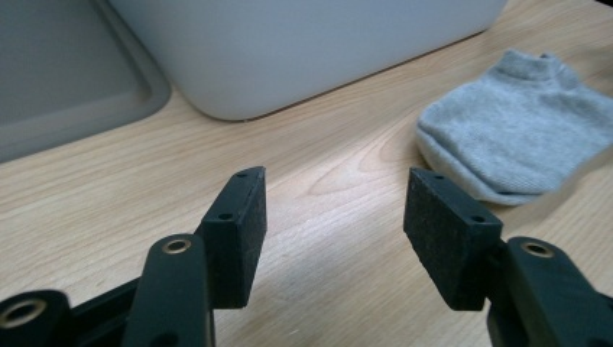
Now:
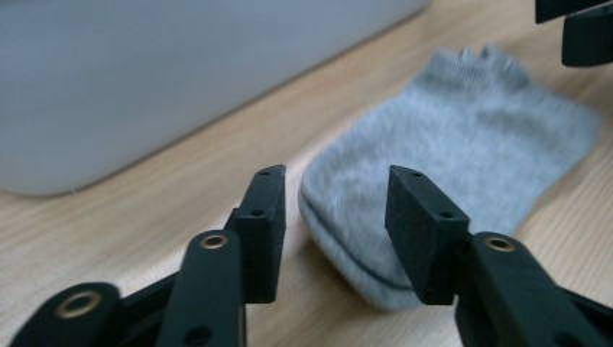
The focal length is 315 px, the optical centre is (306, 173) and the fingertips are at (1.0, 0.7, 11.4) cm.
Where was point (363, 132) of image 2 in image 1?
[455, 99]
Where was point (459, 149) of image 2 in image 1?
[526, 120]
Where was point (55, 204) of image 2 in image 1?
[234, 127]
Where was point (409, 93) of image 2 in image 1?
[484, 81]
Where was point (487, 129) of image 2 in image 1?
[549, 108]
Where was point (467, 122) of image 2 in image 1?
[532, 102]
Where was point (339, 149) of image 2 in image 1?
[439, 107]
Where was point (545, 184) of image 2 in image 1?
[598, 148]
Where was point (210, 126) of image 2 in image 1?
[331, 92]
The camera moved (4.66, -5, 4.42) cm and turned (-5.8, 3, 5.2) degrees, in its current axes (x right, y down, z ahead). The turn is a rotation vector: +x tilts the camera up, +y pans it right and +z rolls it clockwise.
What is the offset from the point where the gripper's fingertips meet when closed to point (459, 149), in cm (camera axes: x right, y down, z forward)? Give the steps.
Match in image 1: (526, 120)
Lens distortion: small
With the camera's turn undone = (526, 120) rotated by (5.8, -3, -5.2) degrees = (500, 70)
Parallax in y = 70 - 149 = -79 px
Pixels from centre = 70 - 173 = -103 px
Depth = (focal length * move down - pixels from centre * move ahead) / parallax = (315 * (-5) - (-103) * 4.42) / (-79) = (-1575 - (-455.26)) / (-79) = -1119.74 / (-79) = 14.2 cm
Right of the camera = (x - centre x) * depth / focal length = (459 - 306) * 14.2 / 315 = 6.9 cm
Down from the camera = (y - centre y) * depth / focal length = (149 - 173) * 14.2 / 315 = -1.1 cm
From the fingertips = (right, down, depth) - fingertips = (6.9, -1.1, 14.2) - (1.0, 0.7, 11.4) = (5.9, -1.8, 2.8) cm
Between the fingers? no
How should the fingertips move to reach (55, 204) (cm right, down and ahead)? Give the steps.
Match in image 1: (234, 127)
Lens distortion: small
With the camera's turn undone = (234, 127) rotated by (5.8, -3, -5.2) degrees = (209, 101)
Parallax in x = 209 - 55 = 154 px
Pixels from centre = 209 - 306 = -97 px
Depth = (focal length * move right - pixels from centre * move ahead) / parallax = (315 * 4.66 - (-97) * 4.42) / 154 = (1467.9 - (-428.74)) / 154 = 1896.64 / 154 = 12.3 cm
Right of the camera = (x - centre x) * depth / focal length = (55 - 306) * 12.3 / 315 = -9.8 cm
Down from the camera = (y - centre y) * depth / focal length = (204 - 173) * 12.3 / 315 = 1.2 cm
From the fingertips = (right, down, depth) - fingertips = (-9.8, 1.2, 12.3) - (1.0, 0.7, 11.4) = (-10.8, 0.5, 0.9) cm
Between the fingers? no
